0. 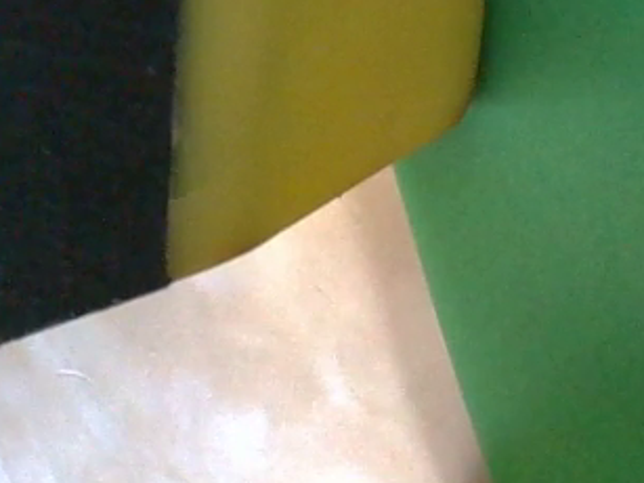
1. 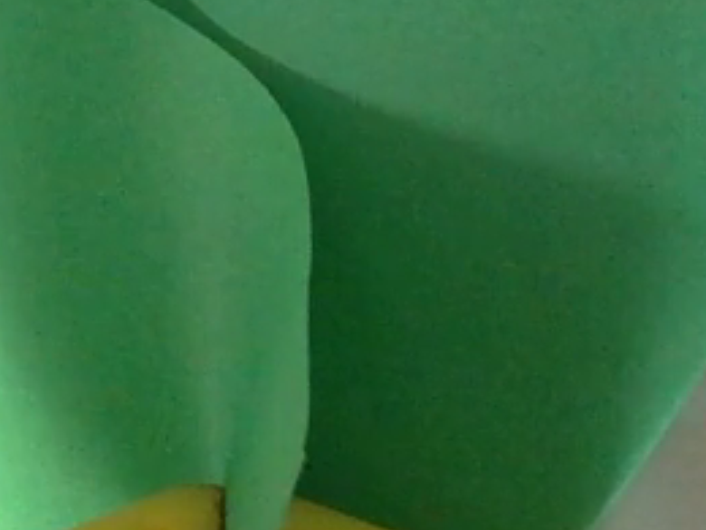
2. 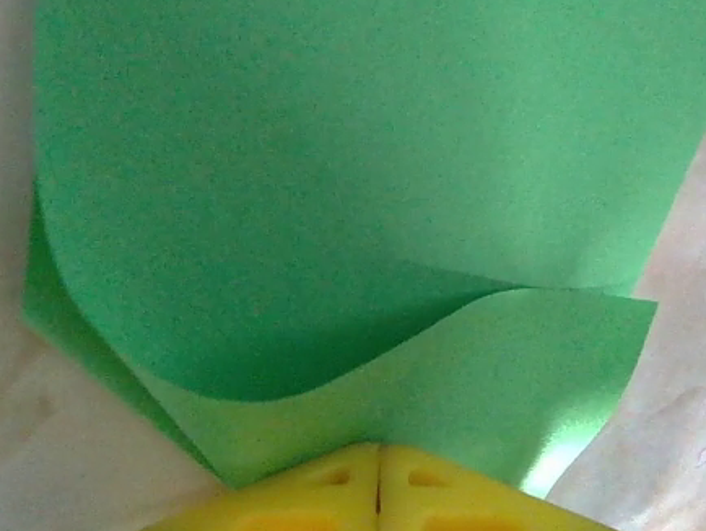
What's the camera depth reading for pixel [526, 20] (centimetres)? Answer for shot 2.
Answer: 7.5
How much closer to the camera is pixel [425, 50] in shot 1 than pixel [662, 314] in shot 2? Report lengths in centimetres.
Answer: 4.7
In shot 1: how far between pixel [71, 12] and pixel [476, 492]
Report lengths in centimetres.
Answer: 5.6
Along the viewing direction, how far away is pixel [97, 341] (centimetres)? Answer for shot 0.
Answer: 14.5
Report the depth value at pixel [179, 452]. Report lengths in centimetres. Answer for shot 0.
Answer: 13.4
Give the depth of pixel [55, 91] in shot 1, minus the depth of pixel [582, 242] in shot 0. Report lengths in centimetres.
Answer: 2.2
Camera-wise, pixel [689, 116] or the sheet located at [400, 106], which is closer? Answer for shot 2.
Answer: sheet located at [400, 106]
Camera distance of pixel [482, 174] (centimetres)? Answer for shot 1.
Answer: 8.5
